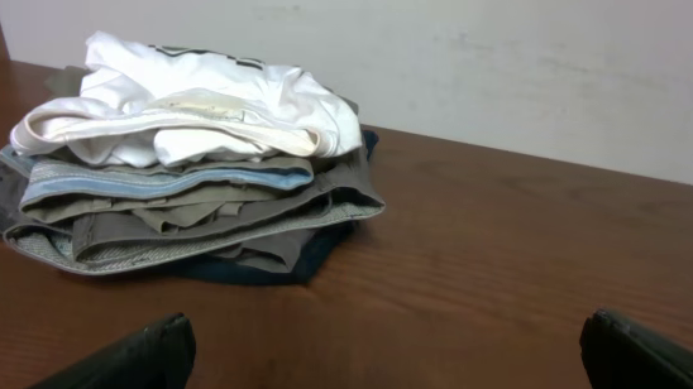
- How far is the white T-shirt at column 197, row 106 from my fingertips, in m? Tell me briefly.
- Approximately 0.279 m.
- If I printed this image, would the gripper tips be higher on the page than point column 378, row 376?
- Yes.
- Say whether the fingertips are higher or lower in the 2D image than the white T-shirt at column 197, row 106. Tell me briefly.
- The fingertips are lower in the 2D image.
